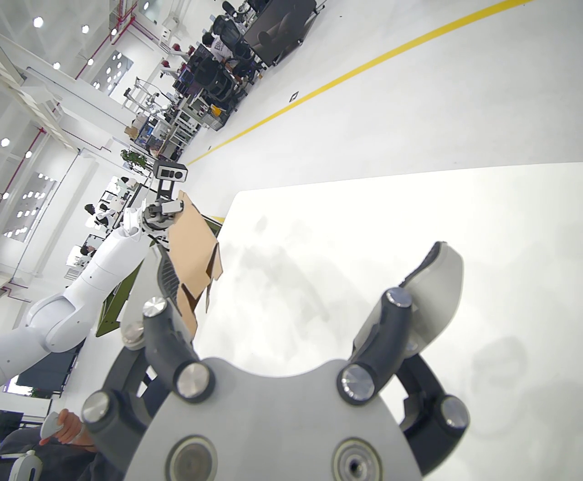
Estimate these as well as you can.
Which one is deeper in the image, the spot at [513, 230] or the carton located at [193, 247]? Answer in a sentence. From the camera's viewpoint, the farther of the carton located at [193, 247] and the spot at [513, 230] is the carton located at [193, 247].
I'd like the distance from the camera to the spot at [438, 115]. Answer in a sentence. The camera's distance to the spot at [438, 115] comes out to 1069 mm.
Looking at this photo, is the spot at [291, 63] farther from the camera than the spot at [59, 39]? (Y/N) N
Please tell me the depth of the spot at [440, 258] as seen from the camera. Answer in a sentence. The distance between the lens and the spot at [440, 258] is 79 mm.
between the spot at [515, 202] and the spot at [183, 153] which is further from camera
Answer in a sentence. In terms of distance to the camera, between the spot at [515, 202] and the spot at [183, 153] the larger belongs to the spot at [183, 153].
